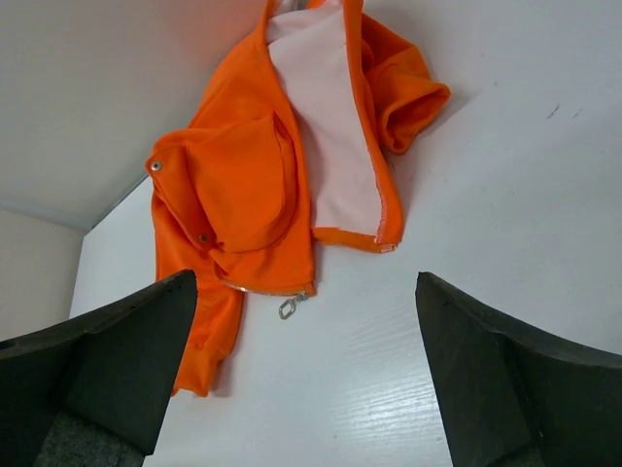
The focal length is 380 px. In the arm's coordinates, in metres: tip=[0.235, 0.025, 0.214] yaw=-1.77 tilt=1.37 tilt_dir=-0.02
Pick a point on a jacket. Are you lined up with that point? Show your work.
Jacket: at (277, 169)
Going straight down, the gripper lands at: (486, 340)
Offset right in the image ≈ -0.179 m
Offset up in the image ≈ 0.200 m
Image right, in the arm's axes = (cos(yaw), sin(yaw)) = (cos(-1.77), sin(-1.77)) = (-0.198, -0.980)
Image up, in the arm's axes = (-sin(yaw), cos(yaw)) = (0.980, -0.198)
Move = offset right · image right + offset up · image up = -0.179 · (-0.198, -0.980) + 0.200 · (0.980, -0.198) = (0.231, 0.136) m
Target = tip + move = (0.235, 0.025) + (0.231, 0.136) = (0.466, 0.161) m
Distance to move = √(0.231² + 0.136²) = 0.268 m
Lined up (within 0.02 m)? 0.268 ≥ 0.02, so no
